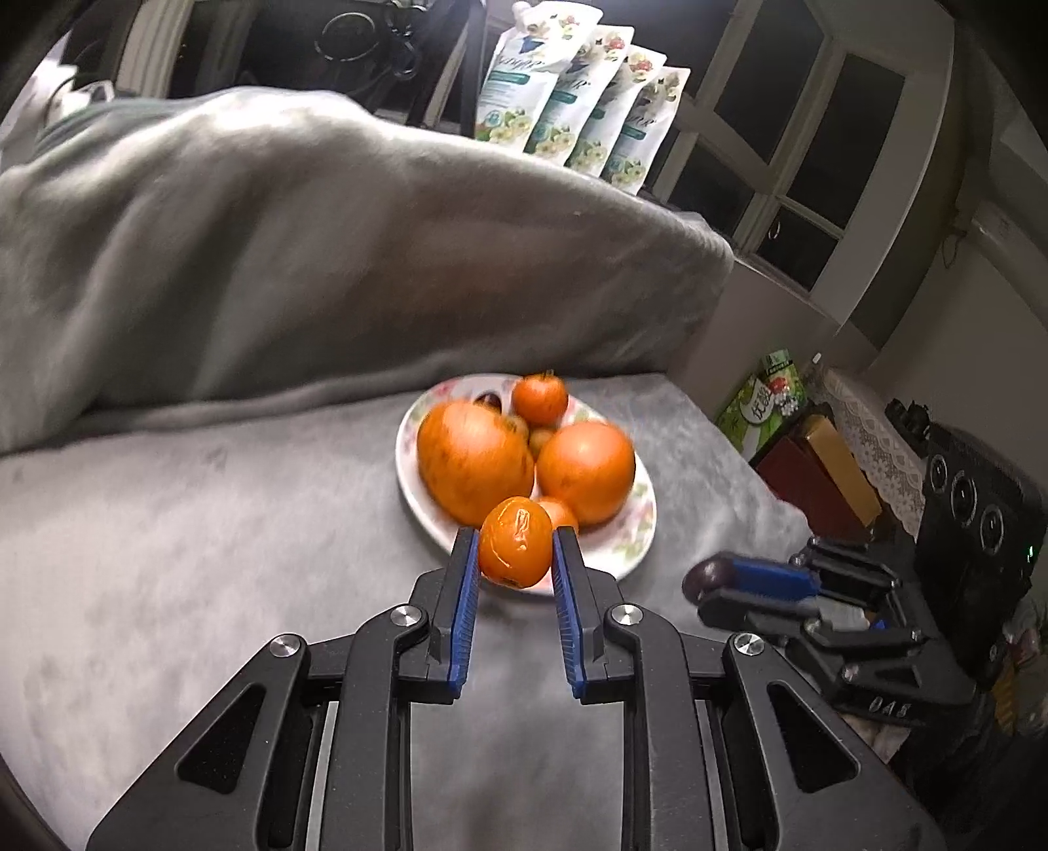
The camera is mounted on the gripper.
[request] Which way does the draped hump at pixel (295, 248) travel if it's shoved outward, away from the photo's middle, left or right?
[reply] left
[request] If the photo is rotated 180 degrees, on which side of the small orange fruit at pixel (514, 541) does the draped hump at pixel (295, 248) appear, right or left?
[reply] right
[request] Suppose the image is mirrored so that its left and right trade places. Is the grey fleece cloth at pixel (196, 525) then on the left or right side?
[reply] right
